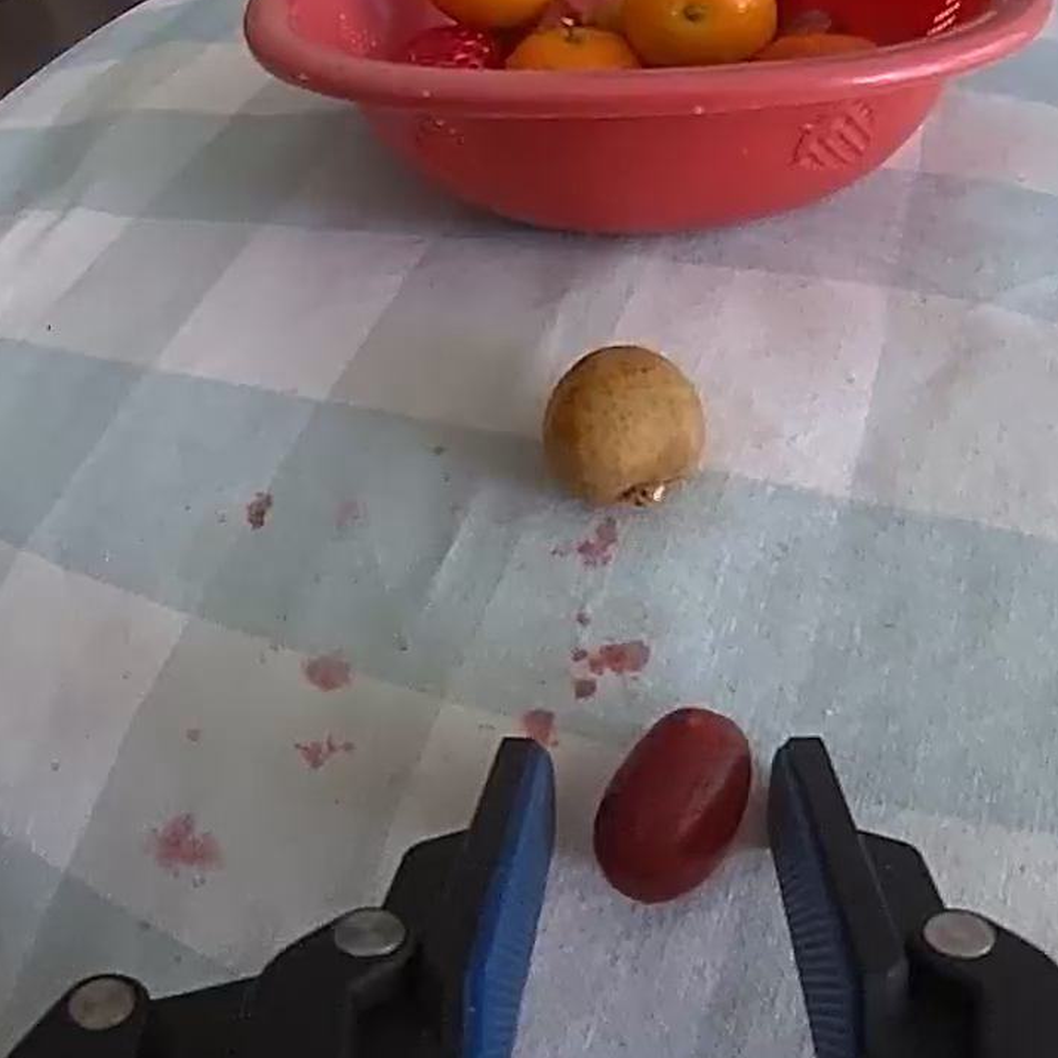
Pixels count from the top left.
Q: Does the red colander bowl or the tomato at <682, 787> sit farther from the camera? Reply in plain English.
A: That would be the red colander bowl.
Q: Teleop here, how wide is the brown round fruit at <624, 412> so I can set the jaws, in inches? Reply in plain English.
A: I'd put it at 1.0 inches.
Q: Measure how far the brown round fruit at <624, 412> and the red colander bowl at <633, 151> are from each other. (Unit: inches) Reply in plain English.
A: Looks like 2.0 inches.
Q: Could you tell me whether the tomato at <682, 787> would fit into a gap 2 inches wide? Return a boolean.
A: True
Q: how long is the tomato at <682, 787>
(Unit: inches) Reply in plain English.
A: Roughly 1.1 inches.
